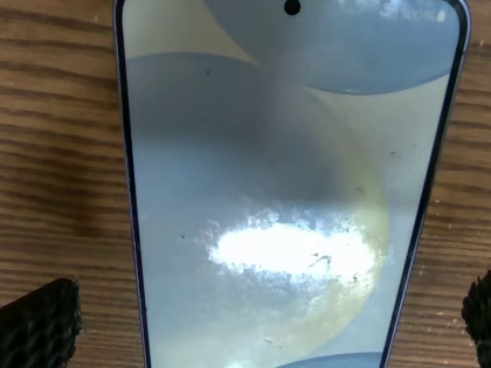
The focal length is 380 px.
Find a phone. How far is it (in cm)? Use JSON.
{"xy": [289, 74], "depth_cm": 9.3}
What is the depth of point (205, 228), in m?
0.110
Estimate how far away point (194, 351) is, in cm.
12.8
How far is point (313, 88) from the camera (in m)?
0.094
